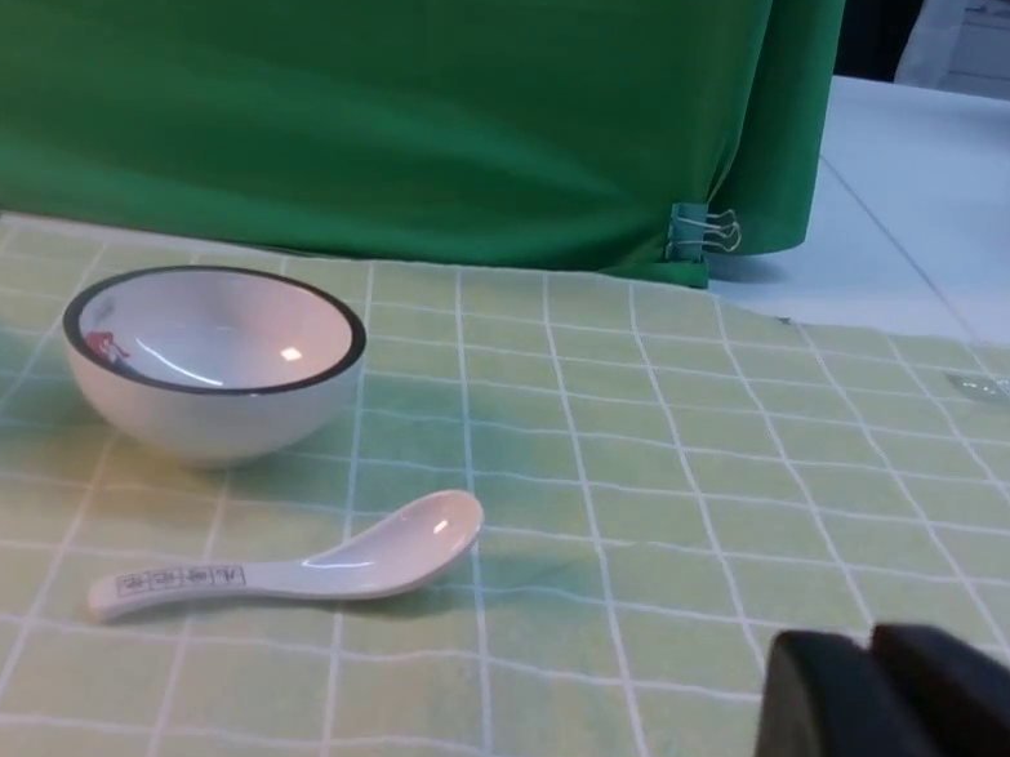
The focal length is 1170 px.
Prompt: Does the bowl at <214, 350> surpass 4.6cm in width?
Response: Yes.

Prompt: Out of the handle at <123, 595> and the bowl at <214, 350>, which is closer in?
Response: handle

